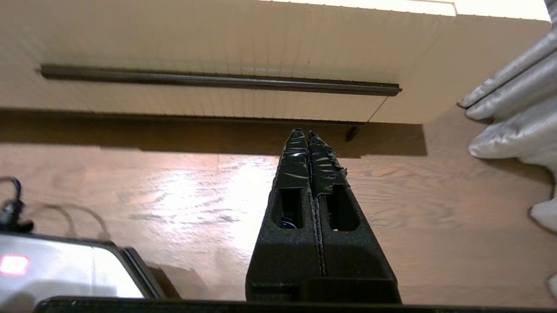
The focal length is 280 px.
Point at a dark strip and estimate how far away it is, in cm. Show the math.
Location: (217, 81)
Edge pixels: (38, 71), (400, 90)
Size in the image = √((400 − 38)² + (90 − 71)²) = 362 px
Actual size ≈ 59.3 cm
Distance = focal length × actual size / size in the image = 280 × 59.3 / 362 = 45.9 cm
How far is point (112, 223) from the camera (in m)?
0.64
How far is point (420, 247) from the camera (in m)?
0.67
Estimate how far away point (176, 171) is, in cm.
69.6
